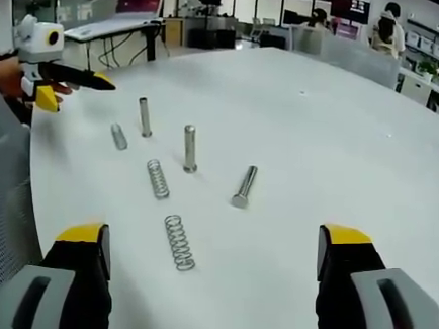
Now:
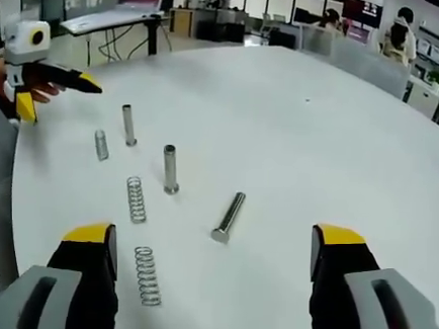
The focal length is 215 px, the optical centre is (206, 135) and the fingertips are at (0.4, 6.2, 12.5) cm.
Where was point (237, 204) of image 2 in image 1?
[251, 175]
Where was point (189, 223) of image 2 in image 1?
[210, 194]
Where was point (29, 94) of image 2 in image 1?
[50, 87]
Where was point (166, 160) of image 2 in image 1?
[186, 139]
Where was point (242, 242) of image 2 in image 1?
[259, 209]
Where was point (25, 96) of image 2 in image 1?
[46, 88]
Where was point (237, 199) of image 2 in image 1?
[251, 172]
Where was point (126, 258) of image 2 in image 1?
[155, 231]
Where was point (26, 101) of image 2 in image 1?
[48, 93]
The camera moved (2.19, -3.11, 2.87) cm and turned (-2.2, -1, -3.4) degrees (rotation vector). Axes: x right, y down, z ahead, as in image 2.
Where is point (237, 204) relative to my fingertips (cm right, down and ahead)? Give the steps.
In image 1: (251, 175)
Lens distortion: small
With the camera's turn undone = (251, 175) rotated by (2.2, 1, 3.4) degrees = (252, 169)
Disparity in y = 169 - 204 = -35 px
Pixels from centre = 169 - 135 = 34 px
Depth = (focal length * move down - pixels from centre * move ahead) / disparity = (215 * (-3.11) - 34 * 2.87) / (-35) = (-668.65 - 97.58) / (-35) = -766.23 / (-35) = 21.9 cm
Right of the camera ~ 3.2 cm
Down from the camera ~ 7.4 cm
Offset = (right, down, depth) - fingertips = (3.2, 7.4, 21.9) - (0.4, 6.2, 12.5) = (2.8, 1.2, 9.4) cm
Would the fingertips close on that exact spot? no
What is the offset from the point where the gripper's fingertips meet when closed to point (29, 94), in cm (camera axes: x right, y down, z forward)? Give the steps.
In image 1: (50, 87)
Lens distortion: too large to triangulate
Depth ~ 19.0 cm
Right of the camera ~ -21.3 cm
Down from the camera ~ -4.9 cm
Offset = (right, down, depth) - fingertips = (-21.3, -4.9, 19.0) - (0.4, 6.2, 12.5) = (-21.7, -11.1, 6.5) cm
Would the fingertips close on that exact spot? no
